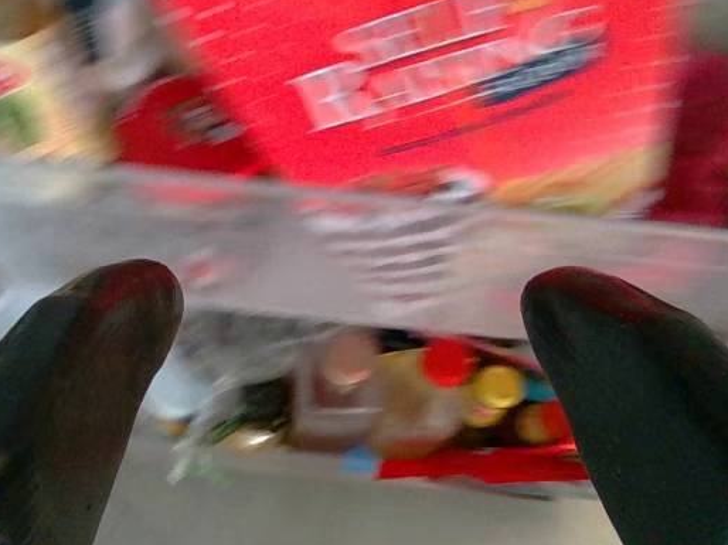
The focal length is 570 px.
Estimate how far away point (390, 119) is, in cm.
18.0
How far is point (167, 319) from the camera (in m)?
0.098
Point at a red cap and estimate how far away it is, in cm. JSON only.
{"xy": [449, 363], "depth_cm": 43.4}
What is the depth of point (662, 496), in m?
0.068
